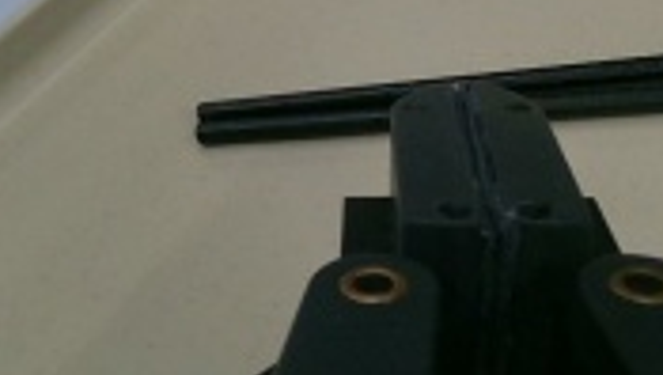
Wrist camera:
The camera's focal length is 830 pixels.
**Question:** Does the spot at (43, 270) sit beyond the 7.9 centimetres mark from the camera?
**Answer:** Yes.

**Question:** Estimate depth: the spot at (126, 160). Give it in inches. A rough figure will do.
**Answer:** 7

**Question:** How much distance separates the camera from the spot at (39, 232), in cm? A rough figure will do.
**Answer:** 16

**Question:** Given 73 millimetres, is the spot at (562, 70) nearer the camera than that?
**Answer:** No.

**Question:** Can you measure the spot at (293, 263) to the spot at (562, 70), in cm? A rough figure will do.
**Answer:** 7

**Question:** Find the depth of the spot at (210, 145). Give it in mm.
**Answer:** 168

